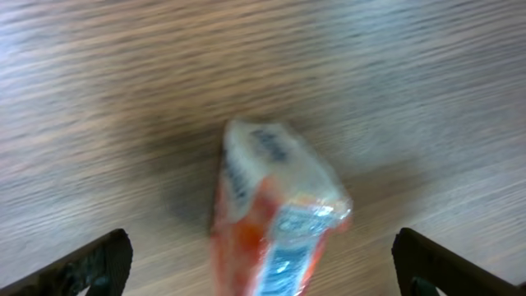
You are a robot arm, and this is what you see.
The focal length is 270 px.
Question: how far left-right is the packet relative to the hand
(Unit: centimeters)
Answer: Right: 0.6 cm

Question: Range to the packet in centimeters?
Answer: 7.0 cm

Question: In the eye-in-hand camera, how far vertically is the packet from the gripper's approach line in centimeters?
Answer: Up: 2.9 cm

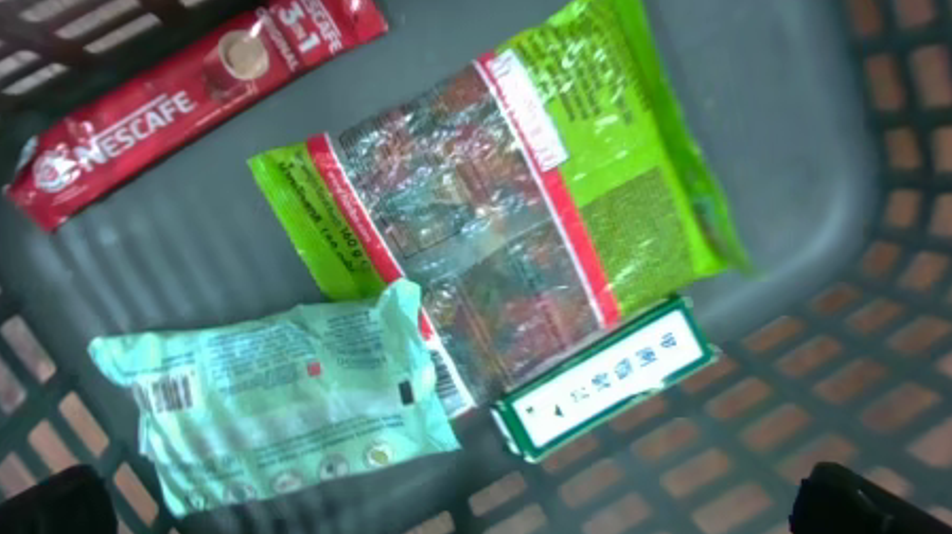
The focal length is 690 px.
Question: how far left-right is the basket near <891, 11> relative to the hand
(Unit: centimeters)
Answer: Right: 17.9 cm

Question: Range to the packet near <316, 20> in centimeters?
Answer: 26.2 cm

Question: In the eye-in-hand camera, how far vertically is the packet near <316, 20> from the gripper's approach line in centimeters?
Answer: Up: 3.9 cm

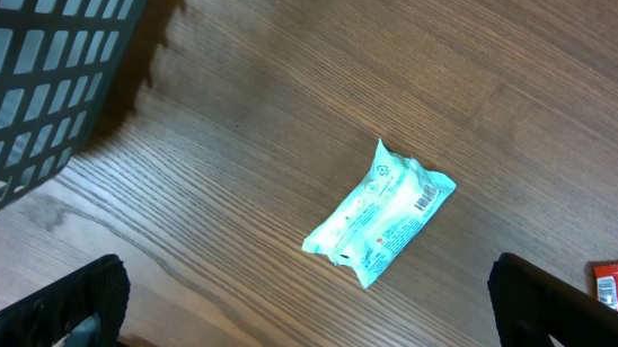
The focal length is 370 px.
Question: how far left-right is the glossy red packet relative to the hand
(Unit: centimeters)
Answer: Right: 29.7 cm

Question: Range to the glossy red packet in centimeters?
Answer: 35.2 cm

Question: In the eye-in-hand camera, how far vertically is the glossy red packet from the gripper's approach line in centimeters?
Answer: Down: 19.5 cm

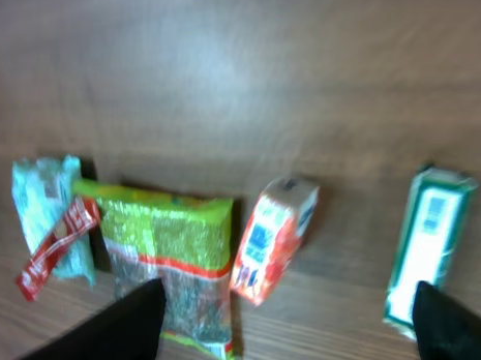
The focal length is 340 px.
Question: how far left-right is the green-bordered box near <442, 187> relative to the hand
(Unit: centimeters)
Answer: Right: 7.9 cm

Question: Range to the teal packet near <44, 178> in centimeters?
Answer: 30.7 cm

